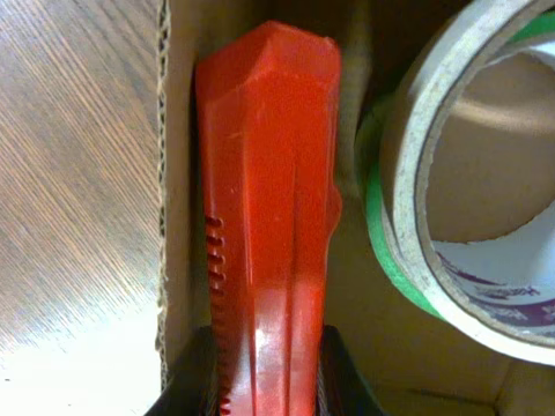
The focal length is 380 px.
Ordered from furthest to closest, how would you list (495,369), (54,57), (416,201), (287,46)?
(495,369), (54,57), (416,201), (287,46)

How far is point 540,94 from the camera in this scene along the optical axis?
0.459 ft

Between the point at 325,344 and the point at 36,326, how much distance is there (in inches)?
7.64

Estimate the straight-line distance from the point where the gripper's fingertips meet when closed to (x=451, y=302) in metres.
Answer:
0.047

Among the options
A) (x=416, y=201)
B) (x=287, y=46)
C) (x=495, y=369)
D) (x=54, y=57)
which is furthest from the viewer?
(x=495, y=369)

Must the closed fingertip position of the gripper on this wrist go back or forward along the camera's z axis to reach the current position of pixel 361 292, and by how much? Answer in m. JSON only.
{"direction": "forward", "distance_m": 0.083}

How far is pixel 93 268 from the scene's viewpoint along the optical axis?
0.187m

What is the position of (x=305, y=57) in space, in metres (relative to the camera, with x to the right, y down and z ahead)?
(0.005, -0.025, 0.062)

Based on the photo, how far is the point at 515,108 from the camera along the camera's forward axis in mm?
142

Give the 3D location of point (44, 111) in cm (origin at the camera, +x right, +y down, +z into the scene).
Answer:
(-10.1, -4.2, 15.9)

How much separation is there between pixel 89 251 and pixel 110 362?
7.0 cm

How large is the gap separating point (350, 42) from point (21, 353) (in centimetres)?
24.2

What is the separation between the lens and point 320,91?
6.4 centimetres

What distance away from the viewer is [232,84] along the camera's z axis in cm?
6.5

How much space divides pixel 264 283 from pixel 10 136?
0.155 meters

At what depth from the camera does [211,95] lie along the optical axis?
68 millimetres

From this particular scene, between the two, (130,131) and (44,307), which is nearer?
(130,131)

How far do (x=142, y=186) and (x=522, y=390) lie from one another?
0.211m

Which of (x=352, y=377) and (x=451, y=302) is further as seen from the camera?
(x=451, y=302)

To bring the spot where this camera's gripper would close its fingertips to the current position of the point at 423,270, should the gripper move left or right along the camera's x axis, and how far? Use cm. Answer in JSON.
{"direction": "right", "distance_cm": 3.9}

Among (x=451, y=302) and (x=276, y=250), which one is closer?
(x=276, y=250)

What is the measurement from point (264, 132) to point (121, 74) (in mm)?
112

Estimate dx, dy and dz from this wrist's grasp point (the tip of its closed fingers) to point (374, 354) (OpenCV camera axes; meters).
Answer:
(0.051, 0.039, 0.095)

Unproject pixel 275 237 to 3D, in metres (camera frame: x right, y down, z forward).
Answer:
(0.000, 0.006, 0.073)

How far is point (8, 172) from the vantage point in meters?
0.172

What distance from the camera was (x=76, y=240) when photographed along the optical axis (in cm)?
18.2

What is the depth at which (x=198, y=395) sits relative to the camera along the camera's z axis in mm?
67
